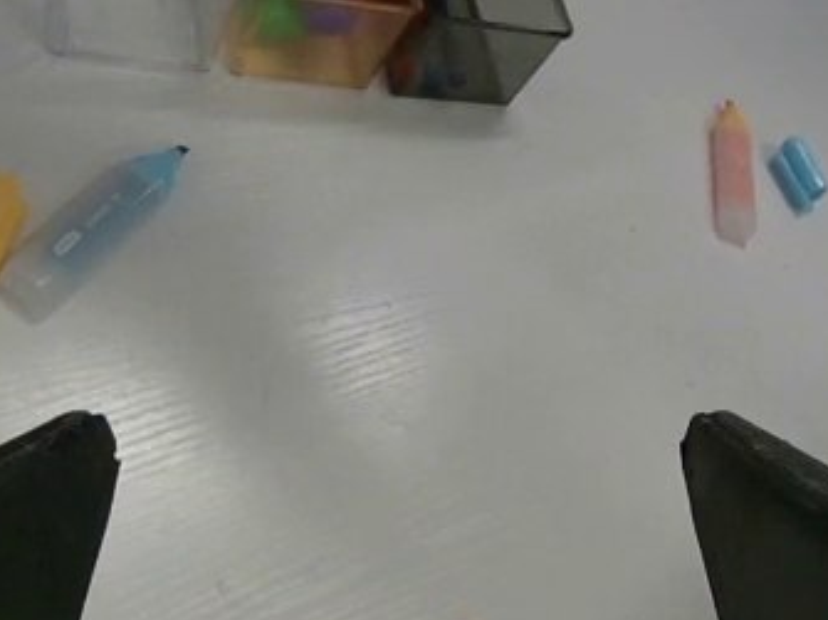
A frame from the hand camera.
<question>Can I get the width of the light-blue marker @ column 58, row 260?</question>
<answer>About 27 mm, judging by the image.</answer>
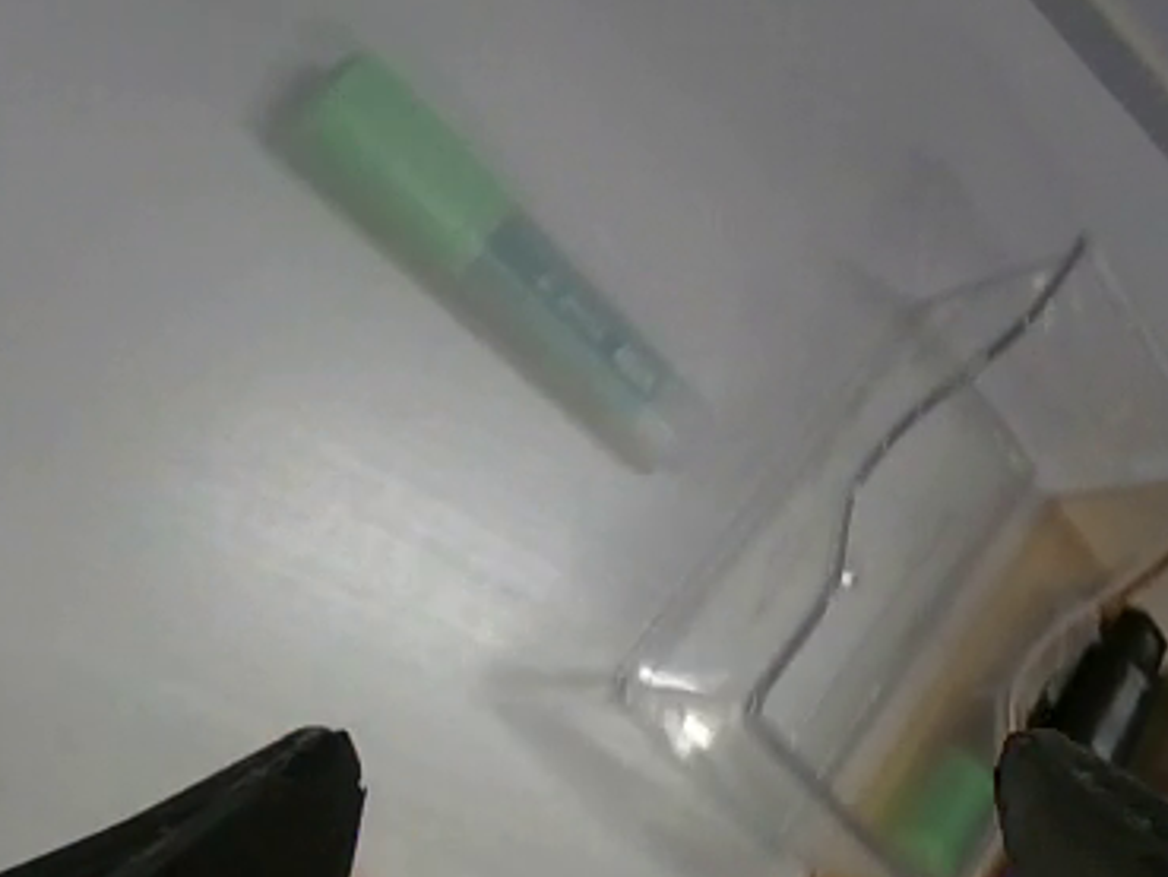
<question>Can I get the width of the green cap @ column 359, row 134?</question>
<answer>About 29 mm, judging by the image.</answer>
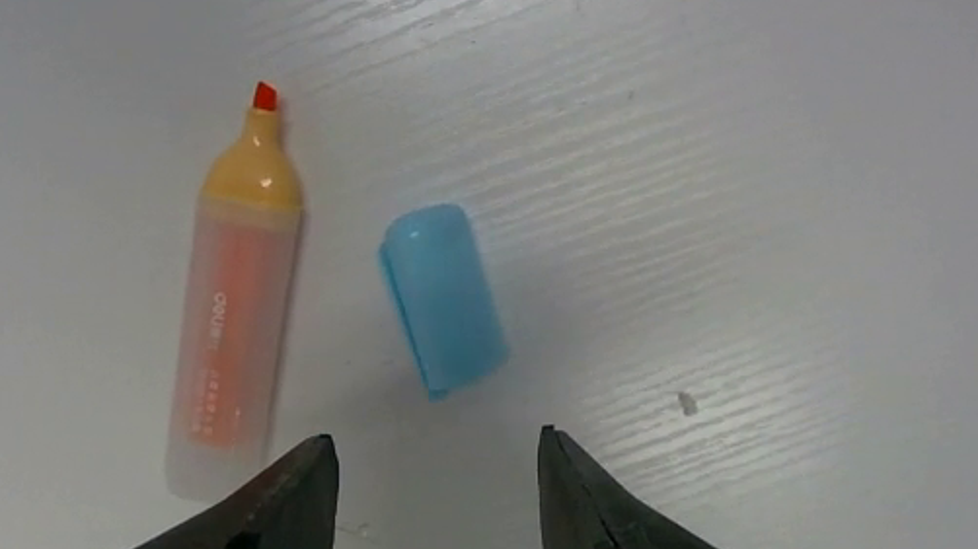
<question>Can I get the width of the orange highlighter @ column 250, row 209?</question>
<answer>About 25 mm, judging by the image.</answer>
